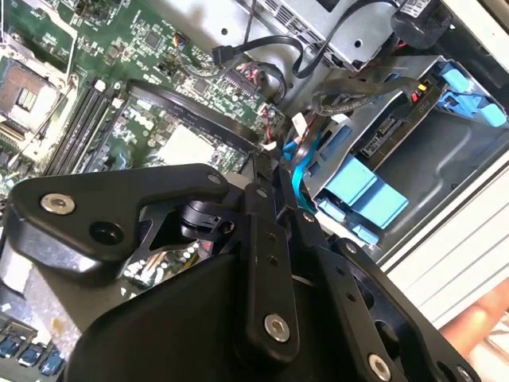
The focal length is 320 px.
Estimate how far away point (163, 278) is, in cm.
38.6
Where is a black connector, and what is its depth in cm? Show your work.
Pixel: (223, 53)
Opposite edges: (212, 57), (234, 52)
Size in the image = √((234 − 212)² + (57 − 52)²) = 23 px
Physical size ≈ 2.0 cm
Depth = focal length × physical size ÷ size in the image = 320 × 2.0 ÷ 23 = 27.8 cm
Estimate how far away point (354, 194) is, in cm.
20.6
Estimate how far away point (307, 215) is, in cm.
12.4
